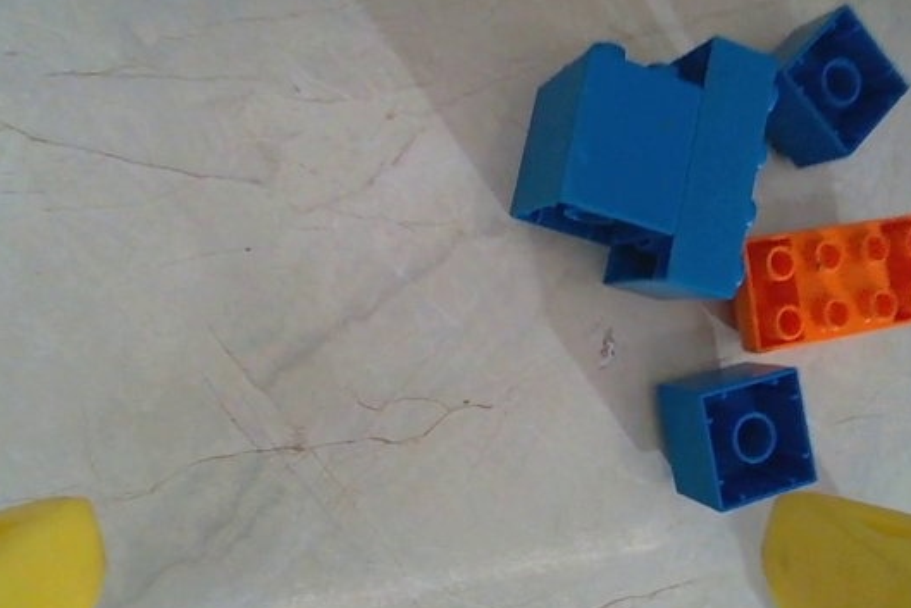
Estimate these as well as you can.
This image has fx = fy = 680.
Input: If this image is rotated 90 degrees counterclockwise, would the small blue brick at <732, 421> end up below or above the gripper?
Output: above
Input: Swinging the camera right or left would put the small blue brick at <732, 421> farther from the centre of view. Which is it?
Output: left
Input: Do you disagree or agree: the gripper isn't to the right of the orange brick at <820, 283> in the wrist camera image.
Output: agree
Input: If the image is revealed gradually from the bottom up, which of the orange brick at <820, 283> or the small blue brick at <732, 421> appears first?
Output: the small blue brick
